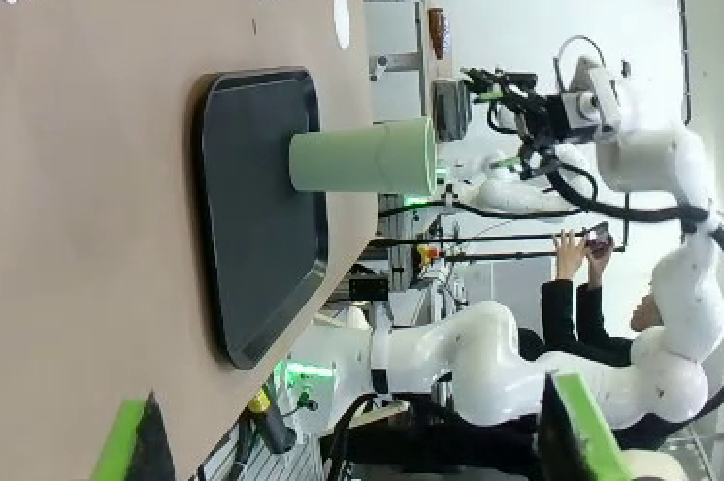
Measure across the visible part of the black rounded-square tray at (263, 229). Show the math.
True size: about 26.5 cm
Edges: (250, 73), (271, 341)
Size in pixels = sqrt((271 - 250)^2 + (341 - 73)^2) = 269 px
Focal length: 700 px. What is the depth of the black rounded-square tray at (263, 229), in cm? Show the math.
Depth = focal length * true size / size in pixels = 700 * 26.5 / 269 = 69.0 cm
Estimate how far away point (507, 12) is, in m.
3.611
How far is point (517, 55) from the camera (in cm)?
365.2
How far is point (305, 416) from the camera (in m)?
1.147
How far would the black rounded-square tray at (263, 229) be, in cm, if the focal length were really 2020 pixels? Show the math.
Depth = focal length * true size / size in pixels = 2020 * 26.5 / 269 = 199.0 cm
